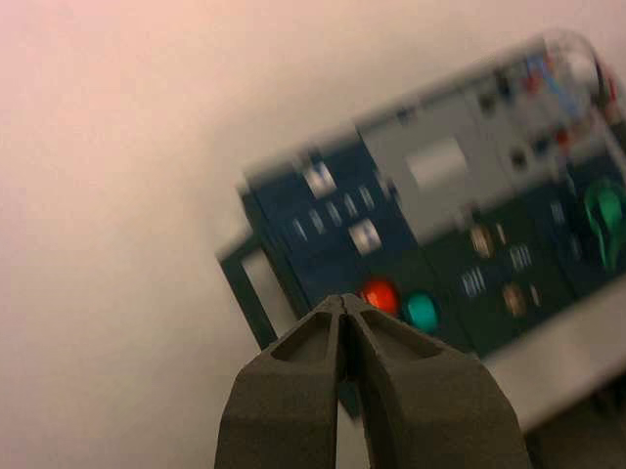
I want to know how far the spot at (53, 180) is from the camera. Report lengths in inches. Around 16in.
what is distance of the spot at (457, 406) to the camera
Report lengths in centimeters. Looks like 7cm.
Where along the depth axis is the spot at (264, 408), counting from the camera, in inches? I'd say 3in.
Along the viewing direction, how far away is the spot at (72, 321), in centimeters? 39cm, roughly.
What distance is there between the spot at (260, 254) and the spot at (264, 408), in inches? I get 12in.
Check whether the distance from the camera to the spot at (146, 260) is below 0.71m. yes
